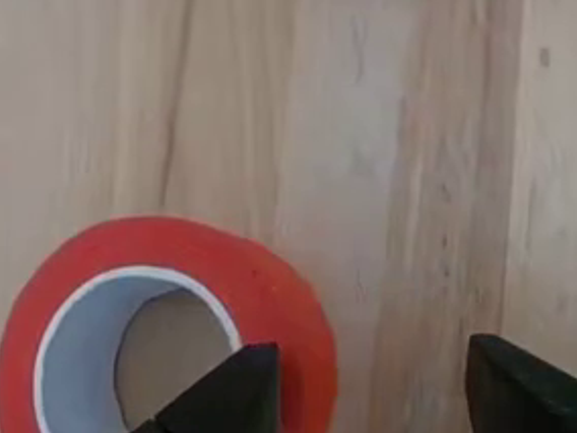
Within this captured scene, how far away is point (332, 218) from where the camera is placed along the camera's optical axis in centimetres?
12.0

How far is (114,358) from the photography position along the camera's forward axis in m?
0.129

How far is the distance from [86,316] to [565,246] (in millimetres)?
83

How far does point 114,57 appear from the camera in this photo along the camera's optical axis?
0.136 metres

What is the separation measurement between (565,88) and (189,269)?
7.0 cm

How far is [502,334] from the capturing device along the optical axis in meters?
0.110

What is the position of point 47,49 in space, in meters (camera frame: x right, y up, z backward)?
(-0.050, 0.035, -0.140)

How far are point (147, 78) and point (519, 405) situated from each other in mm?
93

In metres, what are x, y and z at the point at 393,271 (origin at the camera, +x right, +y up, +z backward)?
(0.019, -0.010, -0.116)

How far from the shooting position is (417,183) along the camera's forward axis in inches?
4.58

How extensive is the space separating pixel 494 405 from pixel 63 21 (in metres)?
0.113

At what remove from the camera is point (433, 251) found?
4.51 inches

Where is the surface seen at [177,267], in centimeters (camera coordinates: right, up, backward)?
(-1.8, -0.8, -10.8)

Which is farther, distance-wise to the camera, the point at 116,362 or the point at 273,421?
the point at 116,362

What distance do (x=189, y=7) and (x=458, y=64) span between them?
0.176ft

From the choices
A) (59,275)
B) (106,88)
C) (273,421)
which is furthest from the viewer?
(106,88)

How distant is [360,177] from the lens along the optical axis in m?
0.119

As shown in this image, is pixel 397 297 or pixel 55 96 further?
pixel 55 96

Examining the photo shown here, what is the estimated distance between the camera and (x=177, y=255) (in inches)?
4.31

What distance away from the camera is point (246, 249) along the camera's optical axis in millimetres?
114

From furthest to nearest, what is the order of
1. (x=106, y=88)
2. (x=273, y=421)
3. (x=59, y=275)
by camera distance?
(x=106, y=88)
(x=59, y=275)
(x=273, y=421)

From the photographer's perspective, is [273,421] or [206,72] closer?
[273,421]
